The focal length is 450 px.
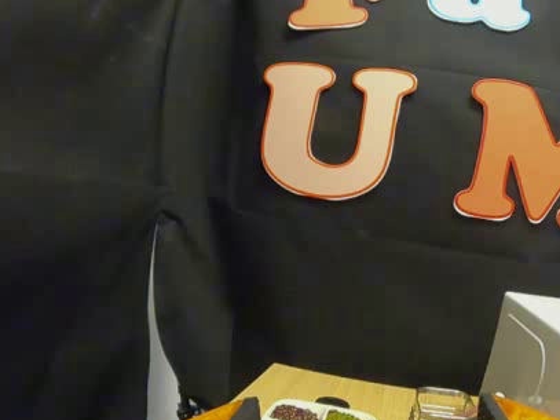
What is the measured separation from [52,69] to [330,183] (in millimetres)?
588

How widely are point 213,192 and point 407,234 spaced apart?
0.446m

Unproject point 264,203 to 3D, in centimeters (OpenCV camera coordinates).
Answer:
(-3.3, -1.6, 92.7)

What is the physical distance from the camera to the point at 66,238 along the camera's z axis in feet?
2.329

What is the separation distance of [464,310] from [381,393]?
0.808ft

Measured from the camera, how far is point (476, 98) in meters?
0.793

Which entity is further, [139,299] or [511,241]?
[139,299]

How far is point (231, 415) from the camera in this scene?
13.7cm

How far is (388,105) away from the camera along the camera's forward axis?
2.781 feet

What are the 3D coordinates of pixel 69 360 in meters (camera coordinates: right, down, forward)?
(-0.407, 0.309, 0.718)

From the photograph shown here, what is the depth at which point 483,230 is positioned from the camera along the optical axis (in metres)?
0.780

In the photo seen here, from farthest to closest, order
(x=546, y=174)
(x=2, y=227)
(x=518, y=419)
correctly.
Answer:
(x=546, y=174)
(x=2, y=227)
(x=518, y=419)

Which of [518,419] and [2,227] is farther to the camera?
[2,227]

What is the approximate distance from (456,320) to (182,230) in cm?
62.5

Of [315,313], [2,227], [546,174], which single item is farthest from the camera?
[315,313]

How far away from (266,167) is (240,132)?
12.1 centimetres

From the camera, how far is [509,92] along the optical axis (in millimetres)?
773

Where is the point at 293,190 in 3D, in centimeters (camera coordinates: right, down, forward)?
(2.7, -4.5, 90.2)

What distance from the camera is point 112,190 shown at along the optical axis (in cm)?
81.6

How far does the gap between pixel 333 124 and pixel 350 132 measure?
0.133 ft

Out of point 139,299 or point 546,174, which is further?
point 139,299

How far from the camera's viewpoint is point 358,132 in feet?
2.839

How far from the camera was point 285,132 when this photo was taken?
2.992ft
